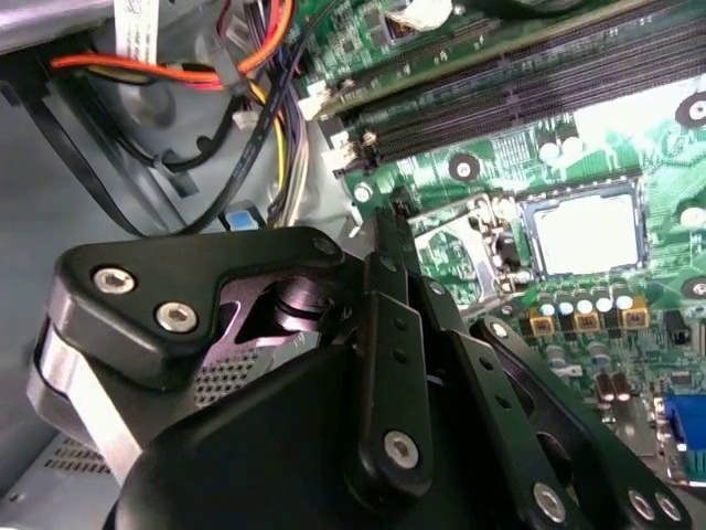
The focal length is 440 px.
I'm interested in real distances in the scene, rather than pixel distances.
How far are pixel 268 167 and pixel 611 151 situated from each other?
0.14 m

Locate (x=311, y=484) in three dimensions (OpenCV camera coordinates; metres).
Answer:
(-0.006, 0.030, 0.059)

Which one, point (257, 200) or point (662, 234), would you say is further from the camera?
point (257, 200)

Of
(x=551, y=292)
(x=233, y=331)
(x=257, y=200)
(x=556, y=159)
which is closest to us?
(x=233, y=331)

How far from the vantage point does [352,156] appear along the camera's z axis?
16.4 cm

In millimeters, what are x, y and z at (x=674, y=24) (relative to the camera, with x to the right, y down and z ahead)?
(92, -67, 123)

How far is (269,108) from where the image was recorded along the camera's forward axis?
16.2cm

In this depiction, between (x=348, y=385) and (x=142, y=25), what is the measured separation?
124 mm

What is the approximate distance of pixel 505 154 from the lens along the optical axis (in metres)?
0.16

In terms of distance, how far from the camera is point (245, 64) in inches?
5.15

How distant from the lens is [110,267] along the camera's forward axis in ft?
0.24

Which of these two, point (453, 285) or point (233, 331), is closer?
point (233, 331)

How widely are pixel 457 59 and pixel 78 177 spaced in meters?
0.13

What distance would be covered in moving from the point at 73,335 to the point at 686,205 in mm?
188

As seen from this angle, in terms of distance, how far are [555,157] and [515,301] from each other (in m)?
0.07

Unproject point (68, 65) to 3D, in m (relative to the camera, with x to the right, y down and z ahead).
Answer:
(-0.091, -0.063, 0.139)

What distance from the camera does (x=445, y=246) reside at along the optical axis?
0.641 ft

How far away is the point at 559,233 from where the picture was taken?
0.17 meters

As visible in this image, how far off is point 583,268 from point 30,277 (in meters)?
0.22

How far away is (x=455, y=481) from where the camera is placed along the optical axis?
0.07 meters

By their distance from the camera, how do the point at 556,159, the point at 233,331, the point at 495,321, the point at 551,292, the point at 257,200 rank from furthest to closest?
the point at 257,200 > the point at 551,292 > the point at 556,159 > the point at 495,321 > the point at 233,331

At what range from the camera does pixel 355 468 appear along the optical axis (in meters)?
0.06
